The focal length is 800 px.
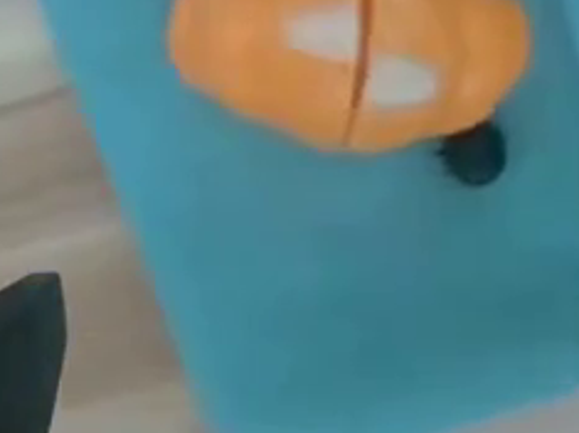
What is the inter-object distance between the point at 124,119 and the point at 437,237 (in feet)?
0.249

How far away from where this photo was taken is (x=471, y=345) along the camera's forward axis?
18.6cm

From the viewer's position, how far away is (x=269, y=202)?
18.2 cm

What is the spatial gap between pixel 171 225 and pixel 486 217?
72 mm

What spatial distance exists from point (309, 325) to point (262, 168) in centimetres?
3.9

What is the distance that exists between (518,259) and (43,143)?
0.372 ft

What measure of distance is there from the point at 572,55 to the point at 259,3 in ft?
0.236

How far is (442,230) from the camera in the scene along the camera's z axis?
18.4 centimetres

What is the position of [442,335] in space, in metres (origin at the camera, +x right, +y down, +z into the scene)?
(0.035, 0.027, 0.187)

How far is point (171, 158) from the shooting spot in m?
0.179

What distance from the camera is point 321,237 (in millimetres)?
184

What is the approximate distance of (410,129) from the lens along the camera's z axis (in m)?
0.153

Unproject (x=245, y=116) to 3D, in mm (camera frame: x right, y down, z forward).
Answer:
(-10, -22, 176)

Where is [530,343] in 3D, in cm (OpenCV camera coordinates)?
(5.4, 2.8, 18.4)

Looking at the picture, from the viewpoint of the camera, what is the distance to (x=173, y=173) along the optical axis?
0.180m

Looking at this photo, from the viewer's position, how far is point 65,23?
0.173 meters

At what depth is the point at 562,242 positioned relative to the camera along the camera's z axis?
0.181 m

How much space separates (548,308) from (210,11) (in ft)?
0.327
